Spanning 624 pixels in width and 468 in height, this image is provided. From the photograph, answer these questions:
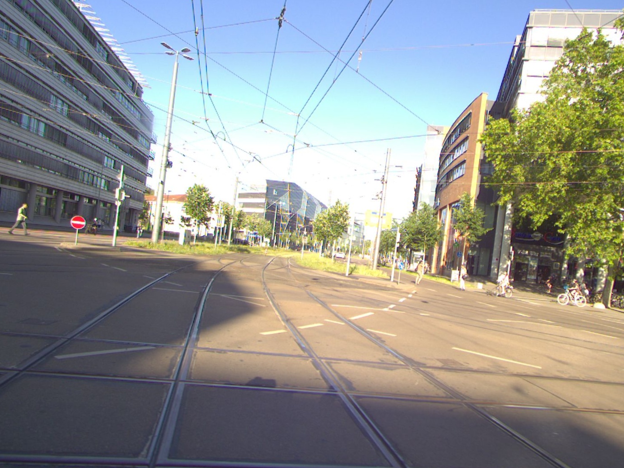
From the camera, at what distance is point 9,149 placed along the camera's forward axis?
141 feet

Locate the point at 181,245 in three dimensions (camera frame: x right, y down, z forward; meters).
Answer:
(-10.68, 0.97, 37.73)

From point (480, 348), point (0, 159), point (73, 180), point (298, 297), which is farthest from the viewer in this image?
point (73, 180)

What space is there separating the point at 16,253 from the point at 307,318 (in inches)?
469

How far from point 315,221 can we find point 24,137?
3067cm

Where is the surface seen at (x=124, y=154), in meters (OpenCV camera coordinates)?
(-29.96, -12.21, 74.94)

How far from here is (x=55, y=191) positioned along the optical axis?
2204 inches

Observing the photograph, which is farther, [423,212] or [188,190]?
[423,212]

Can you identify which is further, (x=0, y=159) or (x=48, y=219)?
(x=48, y=219)

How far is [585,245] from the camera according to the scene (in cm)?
3009

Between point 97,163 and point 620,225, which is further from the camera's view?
point 97,163

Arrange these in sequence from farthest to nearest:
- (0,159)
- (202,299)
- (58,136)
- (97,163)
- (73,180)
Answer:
(97,163) > (73,180) > (58,136) > (0,159) > (202,299)

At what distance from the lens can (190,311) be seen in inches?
328

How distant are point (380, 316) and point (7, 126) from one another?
43880mm

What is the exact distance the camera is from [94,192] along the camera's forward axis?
210ft

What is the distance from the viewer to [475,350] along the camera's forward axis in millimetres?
7618

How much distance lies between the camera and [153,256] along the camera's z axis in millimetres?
23720

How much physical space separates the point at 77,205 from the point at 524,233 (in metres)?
58.5

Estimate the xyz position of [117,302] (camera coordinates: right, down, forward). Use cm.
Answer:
(-354, 123, 841)

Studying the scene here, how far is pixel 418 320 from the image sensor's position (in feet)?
36.0

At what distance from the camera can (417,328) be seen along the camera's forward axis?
9.29m

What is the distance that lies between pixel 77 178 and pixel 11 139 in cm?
1405

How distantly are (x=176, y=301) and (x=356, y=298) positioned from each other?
21.6 ft
